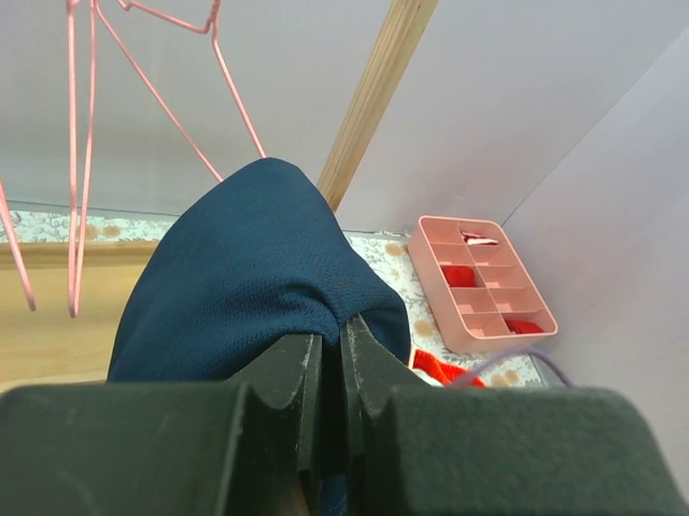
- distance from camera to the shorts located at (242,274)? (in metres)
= 0.133
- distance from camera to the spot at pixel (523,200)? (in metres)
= 1.012
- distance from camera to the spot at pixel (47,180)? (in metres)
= 0.721
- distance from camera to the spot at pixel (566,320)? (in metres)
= 0.880
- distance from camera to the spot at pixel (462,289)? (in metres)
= 0.867
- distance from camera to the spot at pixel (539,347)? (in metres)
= 0.936
